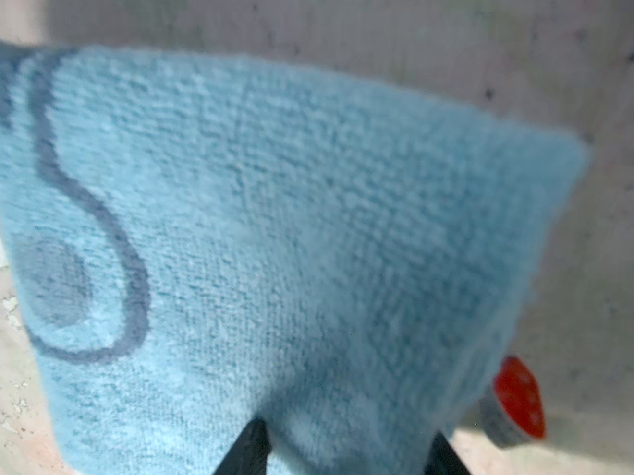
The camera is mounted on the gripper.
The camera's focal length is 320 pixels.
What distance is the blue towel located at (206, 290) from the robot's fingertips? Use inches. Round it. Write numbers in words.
Two inches
